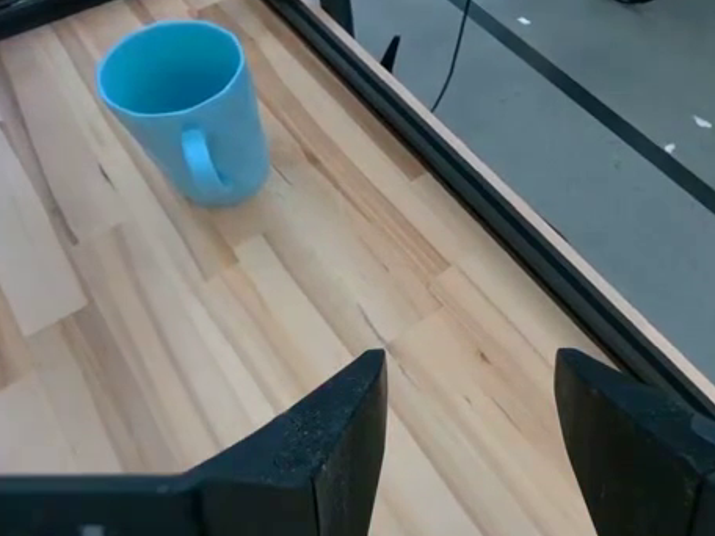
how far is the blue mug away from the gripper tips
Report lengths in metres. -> 0.352 metres
